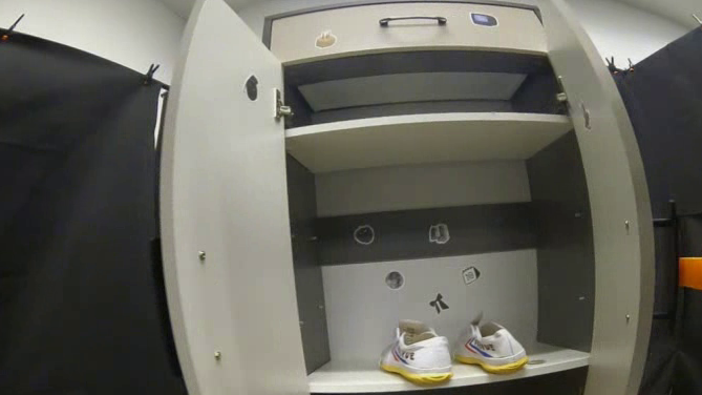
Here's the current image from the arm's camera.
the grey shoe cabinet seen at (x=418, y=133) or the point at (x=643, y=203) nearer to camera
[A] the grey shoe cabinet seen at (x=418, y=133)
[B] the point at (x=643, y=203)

[B] the point at (x=643, y=203)

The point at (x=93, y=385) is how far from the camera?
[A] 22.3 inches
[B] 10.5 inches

[A] 22.3 inches

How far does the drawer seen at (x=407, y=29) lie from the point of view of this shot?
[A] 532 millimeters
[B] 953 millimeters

[A] 532 millimeters

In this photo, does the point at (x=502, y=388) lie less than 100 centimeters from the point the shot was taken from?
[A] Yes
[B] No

[A] Yes

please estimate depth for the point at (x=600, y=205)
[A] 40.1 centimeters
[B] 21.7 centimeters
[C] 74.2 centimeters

[A] 40.1 centimeters

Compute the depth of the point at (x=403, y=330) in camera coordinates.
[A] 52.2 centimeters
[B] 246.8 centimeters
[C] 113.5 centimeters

[A] 52.2 centimeters

